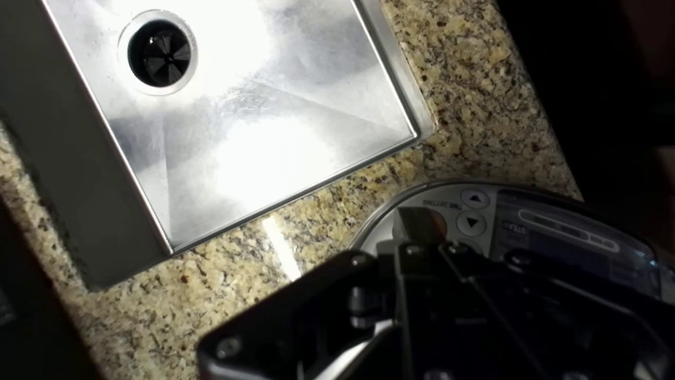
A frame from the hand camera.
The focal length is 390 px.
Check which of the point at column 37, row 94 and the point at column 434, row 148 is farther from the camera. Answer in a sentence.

It would be the point at column 37, row 94.

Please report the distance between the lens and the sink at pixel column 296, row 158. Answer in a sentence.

That's 517 mm.

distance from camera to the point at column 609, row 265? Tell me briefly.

Roughly 198 mm from the viewpoint.

